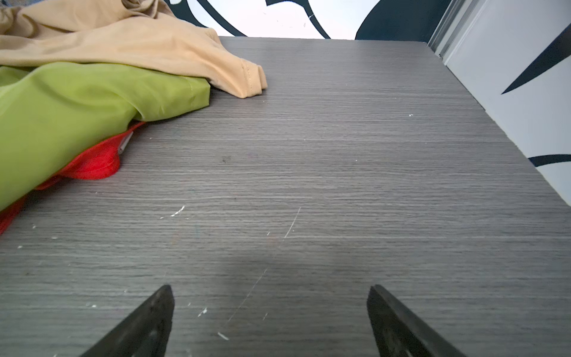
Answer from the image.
(1) Would the beige garment @ (x=133, y=32) be right of centre in a horizontally flipped copy of this image?
Options: yes | no
Solution: yes
(2) Does moving the beige garment @ (x=133, y=32) to the image centre require increasing its x-coordinate?
Options: no | yes
Solution: yes
